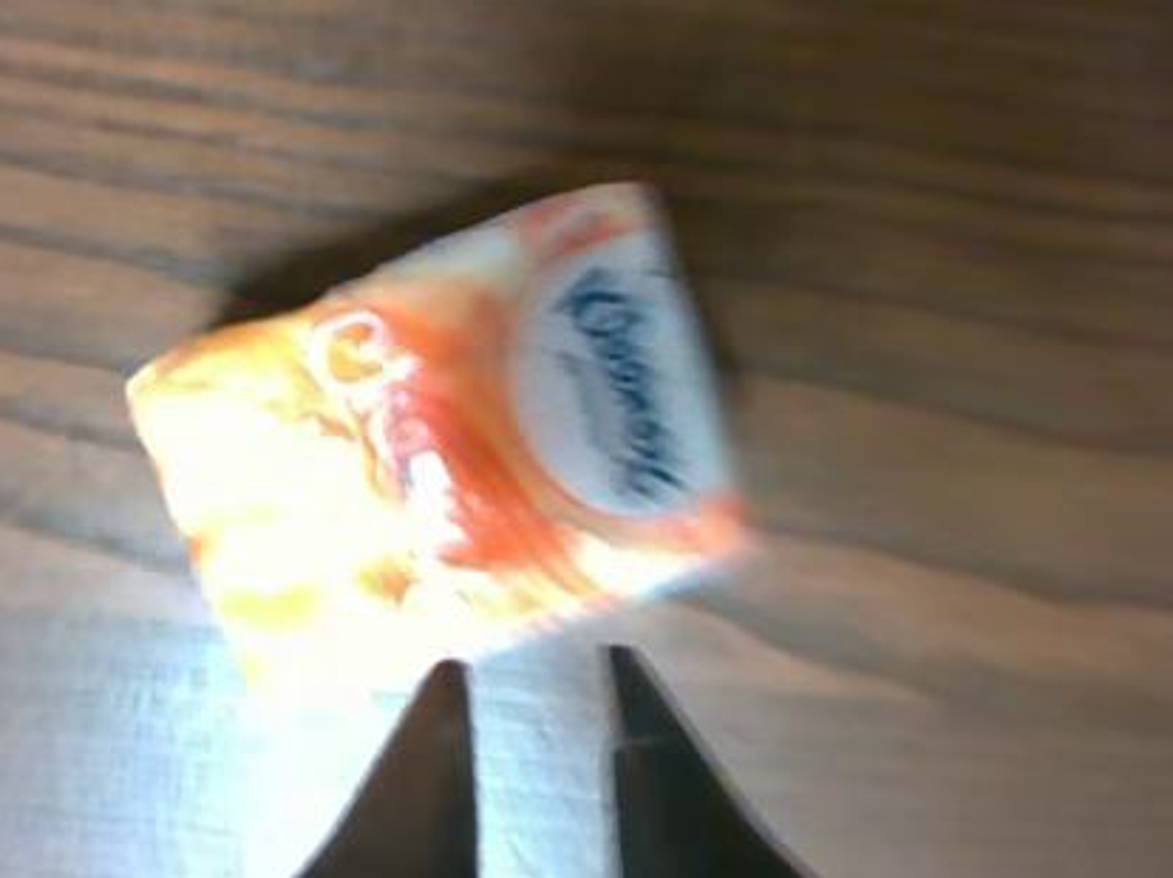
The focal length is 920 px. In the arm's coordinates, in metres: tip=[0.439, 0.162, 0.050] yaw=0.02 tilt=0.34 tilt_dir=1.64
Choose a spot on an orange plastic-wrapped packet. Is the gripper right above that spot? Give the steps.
Orange plastic-wrapped packet: at (440, 443)
Spot straight below the gripper: (513, 642)
Gap right in the image ≈ -0.009 m
Gap up in the image ≈ 0.027 m
Image right, in the arm's axes = (cos(yaw), sin(yaw)) = (cos(0.02), sin(0.02)) = (1.000, 0.020)
Image up, in the arm's axes = (-sin(yaw), cos(yaw)) = (-0.020, 1.000)
Move = gap right × image right + gap up × image up = -0.009 × (1.000, 0.020) + 0.027 × (-0.020, 1.000) = (-0.010, 0.027) m
Goal = tip + move = (0.439, 0.162) + (-0.010, 0.027) = (0.429, 0.189) m
Length of the move = √((-0.010)² + 0.027²) = 0.029 m
Lined up (within 0.02 m)? 0.029 ≥ 0.02, so no
